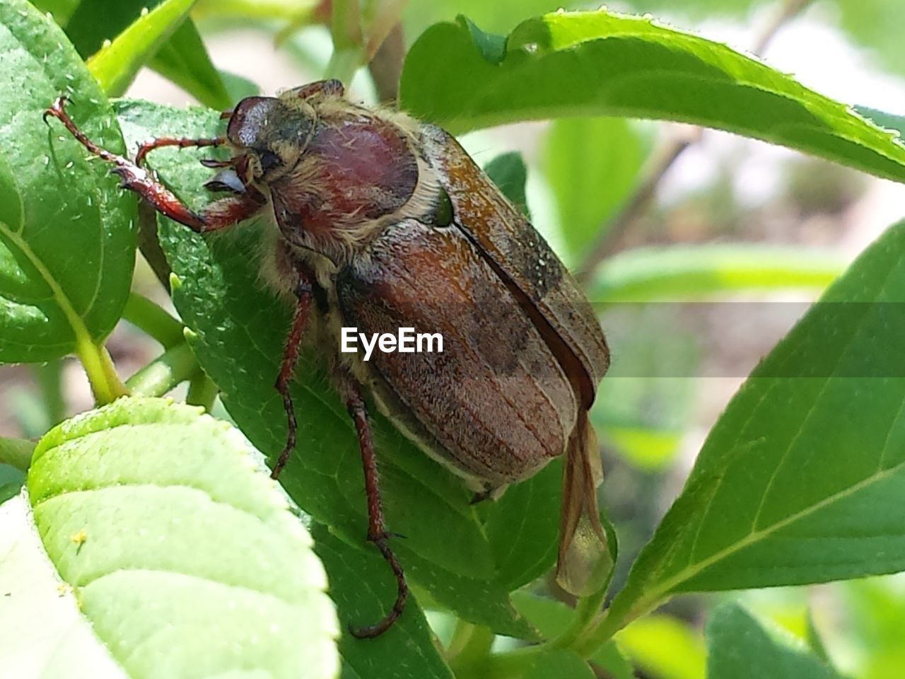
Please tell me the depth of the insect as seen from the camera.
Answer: Somewhere near 0.072 metres.
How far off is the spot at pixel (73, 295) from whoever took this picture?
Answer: Maybe 0.058 metres.
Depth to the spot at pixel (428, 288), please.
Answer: The depth is 0.071 metres.
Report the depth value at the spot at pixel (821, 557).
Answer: Close to 0.065 metres.
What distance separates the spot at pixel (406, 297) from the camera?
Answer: About 0.071 metres.
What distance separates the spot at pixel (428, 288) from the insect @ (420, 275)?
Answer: Approximately 0.001 metres.
